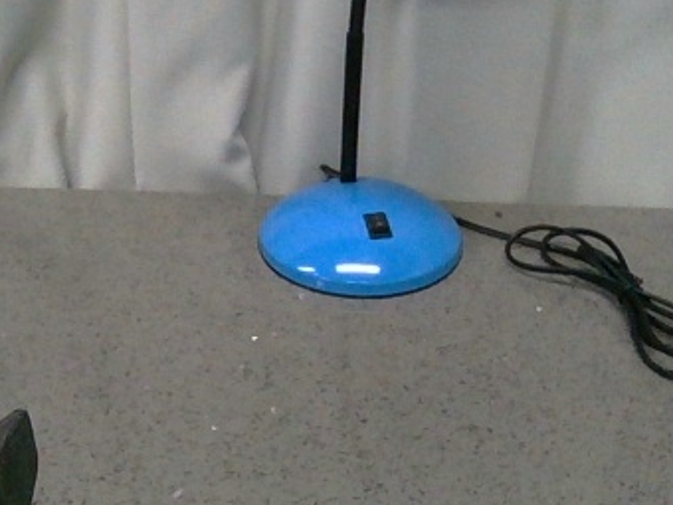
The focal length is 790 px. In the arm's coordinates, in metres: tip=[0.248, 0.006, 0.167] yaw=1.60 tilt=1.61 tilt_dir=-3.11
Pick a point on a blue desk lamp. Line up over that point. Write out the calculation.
Blue desk lamp: at (359, 242)
Going straight down, the gripper lands: below the image
Error right in the image ≈ 0.039 m
Error up in the image ≈ 0.396 m
Image right, in the arm's axes = (cos(yaw), sin(yaw)) = (cos(1.60), sin(1.60)) = (-0.029, 1.000)
Image up, in the arm's axes = (-sin(yaw), cos(yaw)) = (-1.000, -0.029)
Move = error right · image right + error up · image up = 0.039 · (-0.029, 1.000) + 0.396 · (-1.000, -0.029) = (-0.397, 0.028) m
Goal = tip + move = (0.248, 0.006) + (-0.397, 0.028) = (-0.149, 0.034) m
Distance to move = √((-0.397)² + 0.028²) = 0.398 m
Lined up to begin with (within 0.02 m)? 0.398 ≥ 0.02, so no
